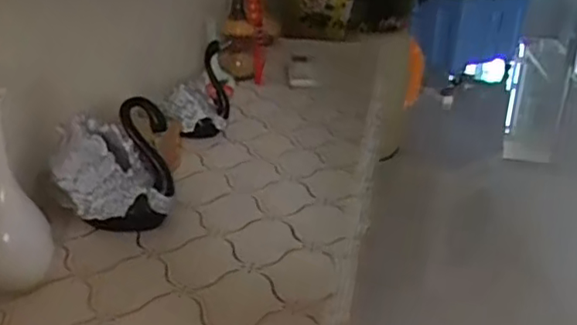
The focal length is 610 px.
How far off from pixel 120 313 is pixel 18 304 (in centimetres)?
9.5

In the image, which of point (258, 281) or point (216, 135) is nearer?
point (258, 281)

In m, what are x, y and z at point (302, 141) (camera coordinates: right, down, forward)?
(0.023, -0.032, 0.963)

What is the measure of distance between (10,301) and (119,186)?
0.514 ft

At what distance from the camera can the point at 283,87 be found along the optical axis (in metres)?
1.146

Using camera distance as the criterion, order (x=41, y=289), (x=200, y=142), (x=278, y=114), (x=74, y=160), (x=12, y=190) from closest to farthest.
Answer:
(x=12, y=190), (x=41, y=289), (x=74, y=160), (x=200, y=142), (x=278, y=114)

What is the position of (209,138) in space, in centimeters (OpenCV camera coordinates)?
(-11.7, -3.6, 90.9)

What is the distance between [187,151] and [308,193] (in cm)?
19.5

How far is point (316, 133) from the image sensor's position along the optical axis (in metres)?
0.951

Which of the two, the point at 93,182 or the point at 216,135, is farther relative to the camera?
the point at 216,135

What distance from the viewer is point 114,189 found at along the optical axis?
636 mm

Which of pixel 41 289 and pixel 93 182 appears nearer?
pixel 41 289

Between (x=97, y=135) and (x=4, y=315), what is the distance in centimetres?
20.0

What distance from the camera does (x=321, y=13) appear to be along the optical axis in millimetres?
1574

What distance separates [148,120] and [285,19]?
115.5cm

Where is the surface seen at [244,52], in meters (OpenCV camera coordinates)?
(-0.083, -0.209, 1.154)

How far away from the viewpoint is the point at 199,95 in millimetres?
921

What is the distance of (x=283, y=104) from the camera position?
1065mm

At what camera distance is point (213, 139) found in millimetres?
905

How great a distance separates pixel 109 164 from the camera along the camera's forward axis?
0.629 meters

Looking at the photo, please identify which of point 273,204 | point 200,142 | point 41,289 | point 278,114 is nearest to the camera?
point 41,289

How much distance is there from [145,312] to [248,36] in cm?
72.9

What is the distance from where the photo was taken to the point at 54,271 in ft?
1.885
